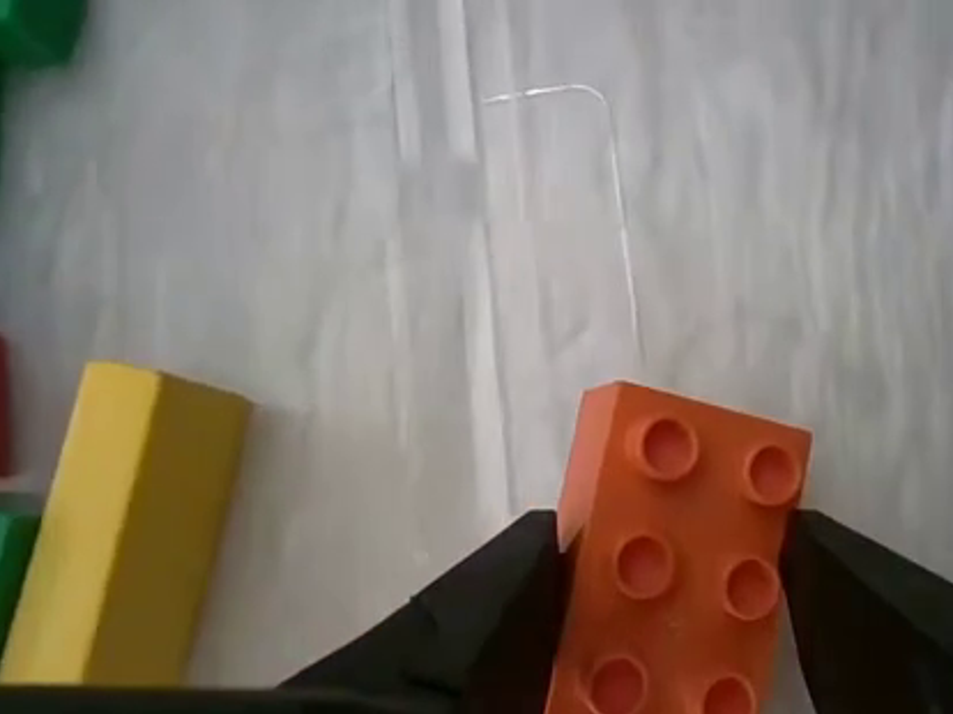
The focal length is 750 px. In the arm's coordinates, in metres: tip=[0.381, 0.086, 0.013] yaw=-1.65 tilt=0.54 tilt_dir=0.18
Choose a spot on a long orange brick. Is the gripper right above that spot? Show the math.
Long orange brick: pixel (680, 602)
Spot straight below the gripper: (650, 551)
Error right in the picture ~ 0.005 m
Error up in the picture ~ -0.007 m
Picture right, in the arm's axes = (cos(yaw), sin(yaw)) = (cos(-1.65), sin(-1.65)) = (-0.079, -0.997)
Picture up, in the arm's axes = (-sin(yaw), cos(yaw)) = (0.997, -0.079)
Move = error right * picture right + error up * picture up = 0.005 * (-0.079, -0.997) + (-0.007) * (0.997, -0.079) = (-0.007, -0.004) m
Goal = tip + move = (0.381, 0.086) + (-0.007, -0.004) = (0.374, 0.082) m
Length of the move = sqrt((-0.007)**2 + (-0.004)**2) = 0.008 m
Lined up (within 0.02 m)? 0.008 < 0.02, so yes
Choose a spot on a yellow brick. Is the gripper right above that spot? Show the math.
Yellow brick: pixel (123, 530)
Spot straight below the gripper: (650, 551)
Error right in the picture ~ -0.080 m
Error up in the picture ~ 0.004 m
Picture right, in the arm's axes = (cos(yaw), sin(yaw)) = (cos(-1.65), sin(-1.65)) = (-0.079, -0.997)
Picture up, in the arm's axes = (-sin(yaw), cos(yaw)) = (0.997, -0.079)
Move = error right * picture right + error up * picture up = -0.080 * (-0.079, -0.997) + 0.004 * (0.997, -0.079) = (0.010, 0.079) m
Goal = tip + move = (0.381, 0.086) + (0.010, 0.079) = (0.391, 0.165) m
Length of the move = sqrt(0.010**2 + 0.079**2) = 0.080 m
Lined up (within 0.02 m)? 0.080 >= 0.02, so no
